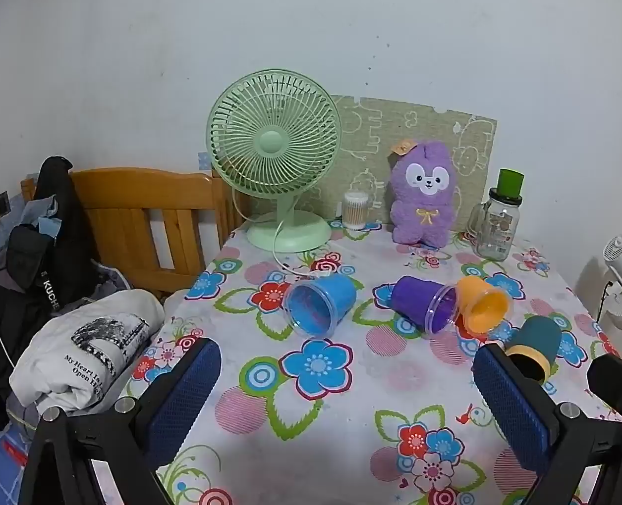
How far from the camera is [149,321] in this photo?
58.5 centimetres

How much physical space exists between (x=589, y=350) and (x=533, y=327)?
15.8cm

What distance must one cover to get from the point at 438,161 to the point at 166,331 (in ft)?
1.919

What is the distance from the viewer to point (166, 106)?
2.071ft

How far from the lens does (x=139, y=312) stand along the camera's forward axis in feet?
1.902

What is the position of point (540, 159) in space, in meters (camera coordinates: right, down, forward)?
(0.550, -0.232, 0.561)

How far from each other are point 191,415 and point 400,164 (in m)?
0.600

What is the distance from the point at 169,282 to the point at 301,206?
0.464 m

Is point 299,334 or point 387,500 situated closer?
point 387,500

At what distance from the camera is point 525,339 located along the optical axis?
28.4 centimetres

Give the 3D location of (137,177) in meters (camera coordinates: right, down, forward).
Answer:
(-0.459, -0.193, 0.690)

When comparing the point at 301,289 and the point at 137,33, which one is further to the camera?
the point at 137,33

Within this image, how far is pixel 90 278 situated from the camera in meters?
0.758

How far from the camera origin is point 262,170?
0.465 metres

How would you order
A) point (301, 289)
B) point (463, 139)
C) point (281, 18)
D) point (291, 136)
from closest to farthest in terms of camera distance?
1. point (301, 289)
2. point (291, 136)
3. point (281, 18)
4. point (463, 139)

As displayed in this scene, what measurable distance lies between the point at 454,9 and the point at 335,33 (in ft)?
0.878

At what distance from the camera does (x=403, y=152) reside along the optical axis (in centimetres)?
58.6

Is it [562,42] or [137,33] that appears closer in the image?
[562,42]

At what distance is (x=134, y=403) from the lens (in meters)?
0.069

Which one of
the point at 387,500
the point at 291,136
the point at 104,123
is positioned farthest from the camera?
the point at 104,123

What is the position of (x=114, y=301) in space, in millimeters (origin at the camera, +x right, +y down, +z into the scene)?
(-469, 112, 607)

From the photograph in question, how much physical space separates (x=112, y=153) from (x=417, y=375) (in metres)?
0.900

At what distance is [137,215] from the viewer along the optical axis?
751 millimetres
